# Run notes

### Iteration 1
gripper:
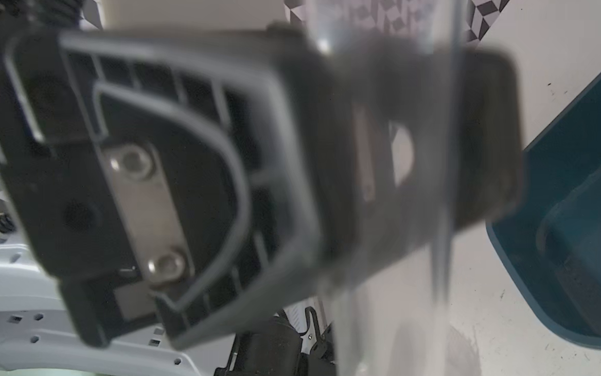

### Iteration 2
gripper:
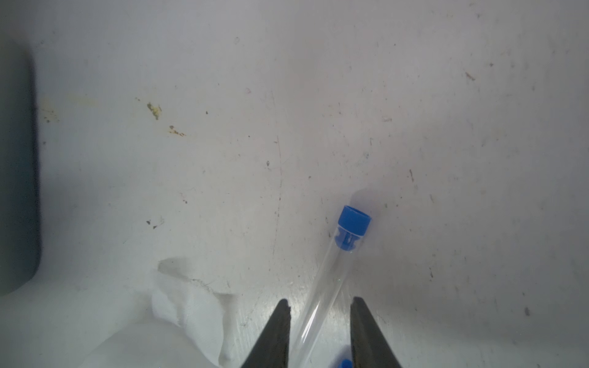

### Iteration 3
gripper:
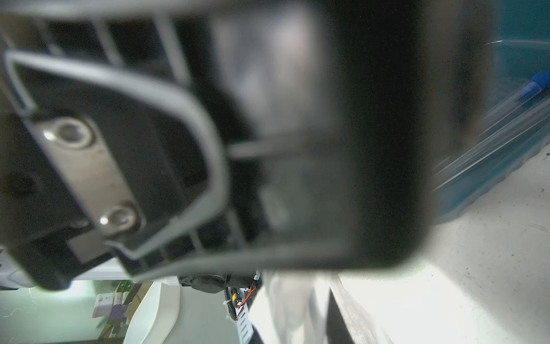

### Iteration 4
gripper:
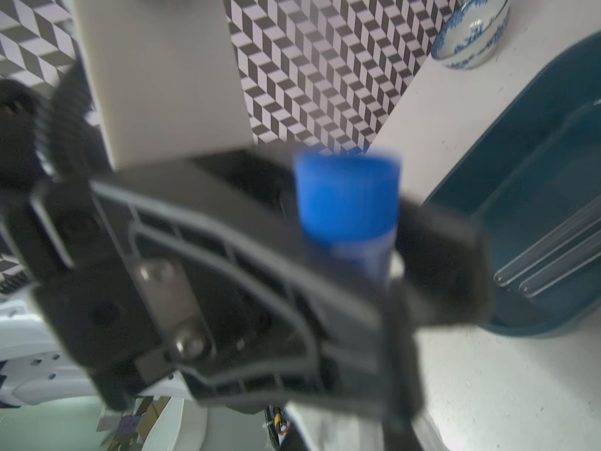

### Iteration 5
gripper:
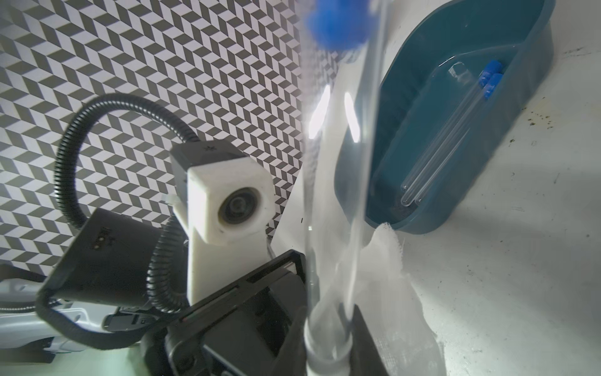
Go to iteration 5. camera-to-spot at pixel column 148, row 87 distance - 45.6 cm
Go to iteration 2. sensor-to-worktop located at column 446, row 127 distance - 10.5 cm
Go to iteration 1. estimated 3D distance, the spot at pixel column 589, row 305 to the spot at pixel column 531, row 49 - 32.5 cm
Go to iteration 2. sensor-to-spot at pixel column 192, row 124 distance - 14.4 cm
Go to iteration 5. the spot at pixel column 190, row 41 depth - 46.8 cm
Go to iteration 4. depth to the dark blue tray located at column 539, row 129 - 24.0 cm
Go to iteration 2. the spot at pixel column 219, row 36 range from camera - 13.8 cm
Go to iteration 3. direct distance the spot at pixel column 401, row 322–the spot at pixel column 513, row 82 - 27.2 cm
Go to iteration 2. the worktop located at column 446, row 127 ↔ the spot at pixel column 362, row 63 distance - 5.5 cm
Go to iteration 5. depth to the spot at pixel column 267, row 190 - 9.7 cm
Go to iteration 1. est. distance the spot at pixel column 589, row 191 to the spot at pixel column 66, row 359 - 46.6 cm
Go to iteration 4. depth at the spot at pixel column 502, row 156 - 25.0 cm
